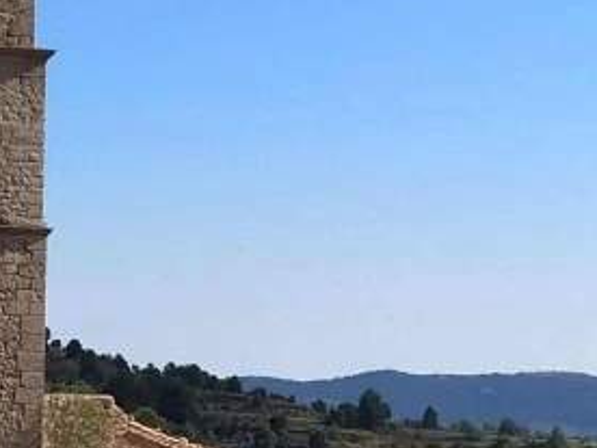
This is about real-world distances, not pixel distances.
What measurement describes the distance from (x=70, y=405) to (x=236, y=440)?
45167 mm

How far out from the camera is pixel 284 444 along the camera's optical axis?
71607 mm

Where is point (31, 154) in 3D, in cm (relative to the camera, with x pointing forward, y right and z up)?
(2544, -347, 90)

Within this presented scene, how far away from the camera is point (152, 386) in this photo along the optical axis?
79303mm

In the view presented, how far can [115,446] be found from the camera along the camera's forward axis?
97.2ft

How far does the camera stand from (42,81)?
25.5 meters

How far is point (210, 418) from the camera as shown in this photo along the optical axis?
75880mm

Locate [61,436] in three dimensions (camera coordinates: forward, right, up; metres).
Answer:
(26.60, -3.23, -2.89)

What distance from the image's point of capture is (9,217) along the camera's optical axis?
2517 cm

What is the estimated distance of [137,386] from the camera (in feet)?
253

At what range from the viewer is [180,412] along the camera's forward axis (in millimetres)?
73658

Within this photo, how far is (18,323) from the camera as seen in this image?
25.1 metres

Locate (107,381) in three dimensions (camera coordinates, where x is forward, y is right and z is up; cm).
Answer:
(7450, -729, -602)
